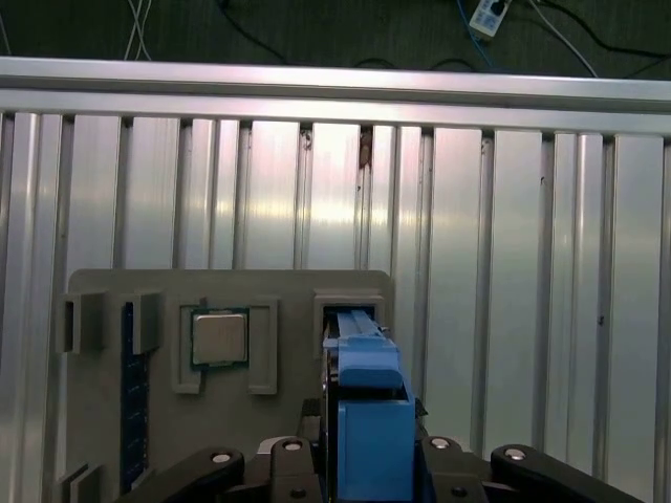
Of the memory stick near column 129, row 398 and pixel column 303, row 134, which is a longer way from the camera? Return JSON. -> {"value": "pixel column 303, row 134"}
Estimate the distance that separates the processor chip near column 218, row 337 and the memory stick near column 129, row 398. (Unit: inches) Return JSON. -> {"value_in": 2.4}
which one closer to camera, pixel column 479, row 65 or the processor chip near column 218, row 337? Return JSON. -> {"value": "processor chip near column 218, row 337"}
depth from camera for pixel column 376, row 294
(Unit: inches) Return JSON. -> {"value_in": 10.3}
Please compare pixel column 502, row 163 and pixel column 315, row 48 and say which is nearer to the camera. Return JSON. -> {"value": "pixel column 502, row 163"}
